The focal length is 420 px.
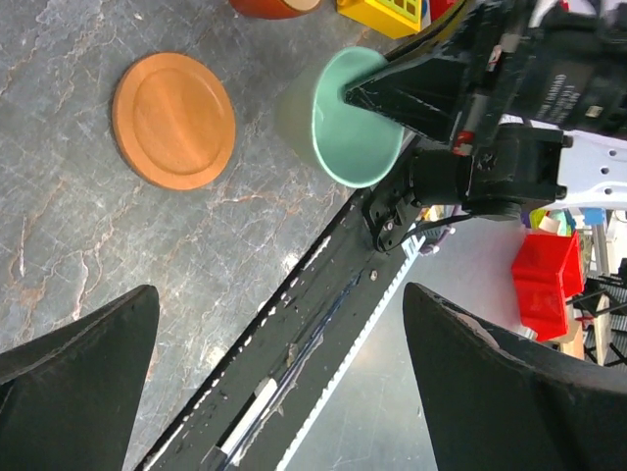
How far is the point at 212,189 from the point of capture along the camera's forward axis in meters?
0.308

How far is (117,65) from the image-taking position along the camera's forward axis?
0.824ft

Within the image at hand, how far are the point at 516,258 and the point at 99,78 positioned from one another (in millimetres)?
741

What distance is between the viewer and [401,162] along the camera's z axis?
479 mm

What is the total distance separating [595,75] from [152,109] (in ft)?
0.813

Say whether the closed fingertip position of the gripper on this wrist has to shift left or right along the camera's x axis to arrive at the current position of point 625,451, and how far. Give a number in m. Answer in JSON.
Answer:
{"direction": "right", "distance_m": 0.054}

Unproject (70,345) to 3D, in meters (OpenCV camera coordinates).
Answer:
(-0.052, 0.024, 0.087)

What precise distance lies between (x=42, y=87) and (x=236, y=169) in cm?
13.9

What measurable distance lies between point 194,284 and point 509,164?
0.972 feet

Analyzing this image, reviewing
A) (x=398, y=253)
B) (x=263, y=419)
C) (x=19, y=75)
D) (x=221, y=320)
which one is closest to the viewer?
(x=19, y=75)

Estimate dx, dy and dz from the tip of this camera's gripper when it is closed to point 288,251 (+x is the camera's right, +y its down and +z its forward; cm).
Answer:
(-1.0, -0.5, 22.1)

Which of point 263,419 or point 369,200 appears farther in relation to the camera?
point 369,200

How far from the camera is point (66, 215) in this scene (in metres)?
0.236

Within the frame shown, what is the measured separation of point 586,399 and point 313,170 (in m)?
0.339

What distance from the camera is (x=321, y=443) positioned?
42.1 cm

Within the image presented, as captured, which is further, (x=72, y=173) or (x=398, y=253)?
(x=398, y=253)

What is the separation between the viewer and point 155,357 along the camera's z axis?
0.931 feet

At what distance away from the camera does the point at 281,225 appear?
36.3 cm

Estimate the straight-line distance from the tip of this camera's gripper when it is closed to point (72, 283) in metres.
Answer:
0.160

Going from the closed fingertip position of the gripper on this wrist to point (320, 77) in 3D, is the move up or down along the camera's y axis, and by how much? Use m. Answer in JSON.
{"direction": "up", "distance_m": 0.111}

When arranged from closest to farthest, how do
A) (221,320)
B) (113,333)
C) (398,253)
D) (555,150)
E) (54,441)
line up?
(54,441), (113,333), (221,320), (555,150), (398,253)

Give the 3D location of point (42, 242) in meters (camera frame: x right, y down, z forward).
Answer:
(-0.153, 0.004, 0.228)

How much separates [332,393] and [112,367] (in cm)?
35.3

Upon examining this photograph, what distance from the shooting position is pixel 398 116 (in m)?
0.295

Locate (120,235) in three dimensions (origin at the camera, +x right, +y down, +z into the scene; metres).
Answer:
(-0.123, 0.000, 0.260)

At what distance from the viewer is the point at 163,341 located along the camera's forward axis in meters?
0.288

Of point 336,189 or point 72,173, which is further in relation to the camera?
point 336,189
